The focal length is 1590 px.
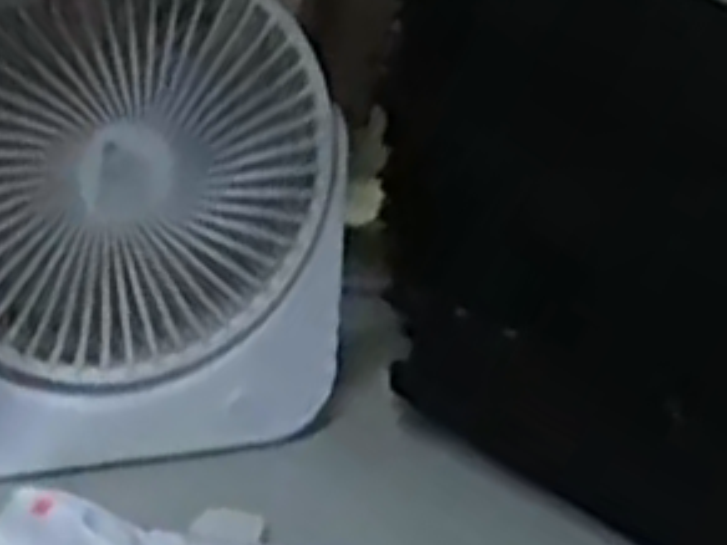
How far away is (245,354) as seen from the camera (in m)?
0.649

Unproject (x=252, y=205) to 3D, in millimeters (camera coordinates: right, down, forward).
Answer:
(-44, -26, 624)

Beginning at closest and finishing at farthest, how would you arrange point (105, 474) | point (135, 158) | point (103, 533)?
point (103, 533) → point (135, 158) → point (105, 474)

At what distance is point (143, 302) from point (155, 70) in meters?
0.096

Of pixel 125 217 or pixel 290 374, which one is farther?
pixel 290 374

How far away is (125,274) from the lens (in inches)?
23.82

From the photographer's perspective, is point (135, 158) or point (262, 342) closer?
point (135, 158)

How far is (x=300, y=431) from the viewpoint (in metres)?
0.675

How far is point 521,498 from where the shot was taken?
2.185ft

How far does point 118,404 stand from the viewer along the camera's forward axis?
0.625 metres

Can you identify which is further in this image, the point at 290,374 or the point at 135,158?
the point at 290,374

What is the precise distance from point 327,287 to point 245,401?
5.9cm

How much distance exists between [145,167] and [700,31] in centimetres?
20.4

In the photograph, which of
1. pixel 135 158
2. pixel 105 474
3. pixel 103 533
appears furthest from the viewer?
pixel 105 474

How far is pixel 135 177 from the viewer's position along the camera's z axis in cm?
58.7

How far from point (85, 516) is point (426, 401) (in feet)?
0.694

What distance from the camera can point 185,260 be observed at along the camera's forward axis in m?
0.615

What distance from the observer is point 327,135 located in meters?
0.627

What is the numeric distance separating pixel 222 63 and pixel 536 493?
0.226 meters

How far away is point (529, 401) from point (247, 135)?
161 mm

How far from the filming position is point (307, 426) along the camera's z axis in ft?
2.211

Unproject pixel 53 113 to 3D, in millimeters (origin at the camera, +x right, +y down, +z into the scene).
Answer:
(-110, -57, 559)

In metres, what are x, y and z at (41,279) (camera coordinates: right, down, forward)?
(-0.123, 0.003, 0.598)
